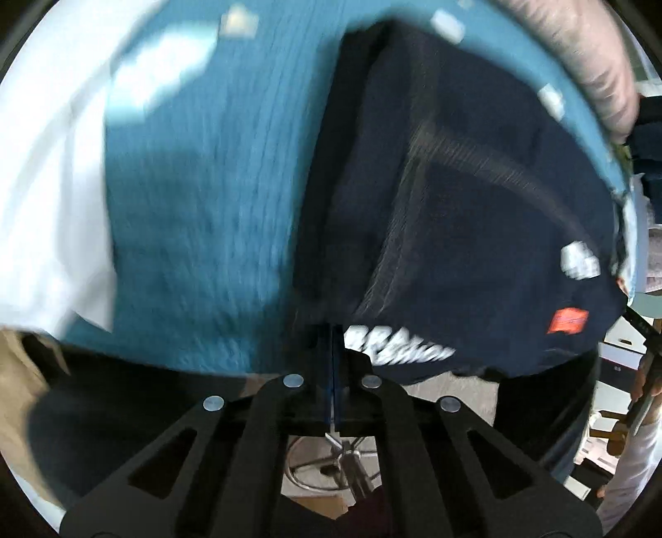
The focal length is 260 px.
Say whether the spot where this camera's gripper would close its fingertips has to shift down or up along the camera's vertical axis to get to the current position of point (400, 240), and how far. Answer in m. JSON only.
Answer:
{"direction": "up", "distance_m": 0.046}

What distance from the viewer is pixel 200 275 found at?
0.112 metres

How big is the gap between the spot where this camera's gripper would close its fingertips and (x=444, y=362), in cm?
8.0

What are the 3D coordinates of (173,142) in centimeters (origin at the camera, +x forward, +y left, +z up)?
(9.0, 7.3, 5.8)

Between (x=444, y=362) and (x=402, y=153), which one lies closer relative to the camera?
(x=402, y=153)

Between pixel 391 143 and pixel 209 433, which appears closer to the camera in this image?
pixel 209 433

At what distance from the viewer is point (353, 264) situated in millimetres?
105

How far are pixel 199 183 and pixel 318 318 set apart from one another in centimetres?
8.3

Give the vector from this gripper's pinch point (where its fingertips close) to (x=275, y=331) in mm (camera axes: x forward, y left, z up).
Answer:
(-2, 29, 2)

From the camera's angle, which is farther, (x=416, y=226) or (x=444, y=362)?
(x=444, y=362)

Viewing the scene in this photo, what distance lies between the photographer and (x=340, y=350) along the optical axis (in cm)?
9.7

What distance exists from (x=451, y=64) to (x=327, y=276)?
115mm

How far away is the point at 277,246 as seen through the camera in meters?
0.115

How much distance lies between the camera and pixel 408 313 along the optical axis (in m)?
0.118

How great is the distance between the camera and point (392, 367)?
14.3cm

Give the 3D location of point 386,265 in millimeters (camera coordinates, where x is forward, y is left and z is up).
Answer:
(104, -23, 1)

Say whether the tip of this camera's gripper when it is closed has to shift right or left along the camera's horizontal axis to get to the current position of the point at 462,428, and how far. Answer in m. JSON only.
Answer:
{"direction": "right", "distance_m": 0.035}

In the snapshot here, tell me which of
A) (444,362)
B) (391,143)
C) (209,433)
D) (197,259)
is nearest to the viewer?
(209,433)

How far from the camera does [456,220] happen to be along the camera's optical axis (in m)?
0.105

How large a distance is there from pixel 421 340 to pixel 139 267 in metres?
0.156

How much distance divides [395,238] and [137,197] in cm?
12.2

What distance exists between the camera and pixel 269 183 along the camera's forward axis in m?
0.106

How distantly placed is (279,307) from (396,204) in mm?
74

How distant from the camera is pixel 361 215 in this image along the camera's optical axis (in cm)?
9.9

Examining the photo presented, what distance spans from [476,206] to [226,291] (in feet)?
0.415

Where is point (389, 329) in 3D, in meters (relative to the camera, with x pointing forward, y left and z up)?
(0.121, -0.028, -0.030)

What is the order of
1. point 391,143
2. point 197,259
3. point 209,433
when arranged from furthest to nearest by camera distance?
point 197,259, point 391,143, point 209,433
